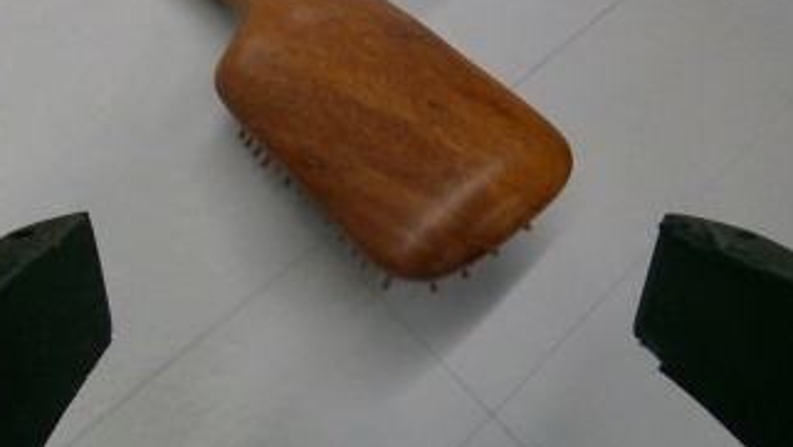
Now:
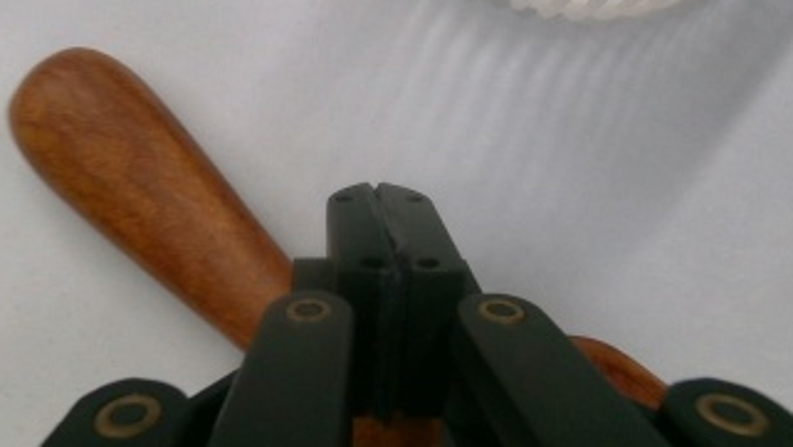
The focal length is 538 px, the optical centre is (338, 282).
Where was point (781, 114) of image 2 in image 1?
out of view
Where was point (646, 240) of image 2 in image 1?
[428, 14]
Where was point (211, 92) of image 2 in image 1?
out of view
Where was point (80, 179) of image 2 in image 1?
out of view
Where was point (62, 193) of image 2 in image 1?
out of view
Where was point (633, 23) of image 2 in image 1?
out of view
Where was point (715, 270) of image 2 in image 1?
[462, 31]
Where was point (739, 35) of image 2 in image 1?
out of view
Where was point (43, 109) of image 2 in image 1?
out of view
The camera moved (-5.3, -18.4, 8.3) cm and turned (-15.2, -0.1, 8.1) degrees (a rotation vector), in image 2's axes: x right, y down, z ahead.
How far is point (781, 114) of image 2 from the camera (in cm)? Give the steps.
In image 1: out of view, so can't triangulate
Depth by eye ~ 12.9 cm
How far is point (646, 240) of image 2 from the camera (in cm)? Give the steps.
In image 1: (428, 14)
Lens distortion: small
Without the rotation = (428, 14) rotated by (15.2, 0.1, -8.1) degrees = (389, -210)
Shift in y = -210 - 240 = -450 px
Pixels from centre = -210 - 282 = -492 px
Depth = (focal length * move down - pixels from centre * move ahead) / shift = (538 * (-18.4) - (-492) * 8.3) / (-450) = (-9899.2 - (-4083.6)) / (-450) = -5815.6 / (-450) = 12.9 cm
